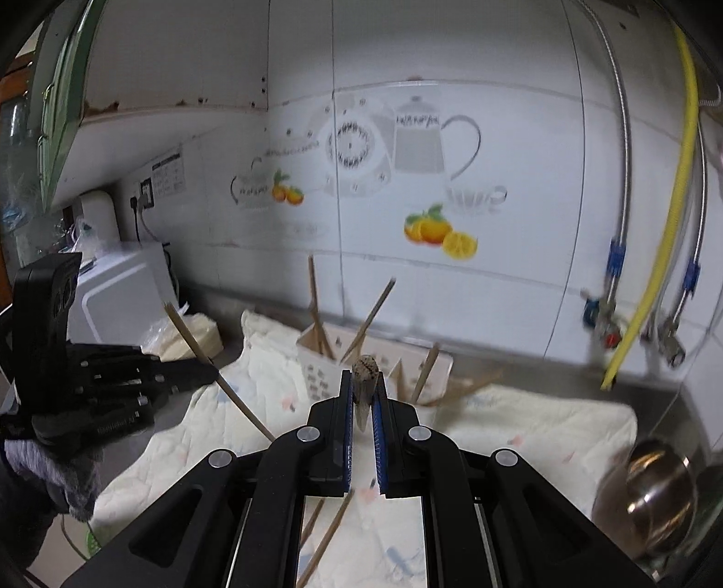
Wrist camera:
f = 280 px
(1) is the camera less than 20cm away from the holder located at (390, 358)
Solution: no
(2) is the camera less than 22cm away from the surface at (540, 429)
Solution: no
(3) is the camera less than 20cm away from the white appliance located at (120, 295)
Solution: no
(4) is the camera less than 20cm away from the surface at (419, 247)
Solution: no
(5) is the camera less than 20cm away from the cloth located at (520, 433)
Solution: no
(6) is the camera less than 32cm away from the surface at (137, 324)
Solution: no
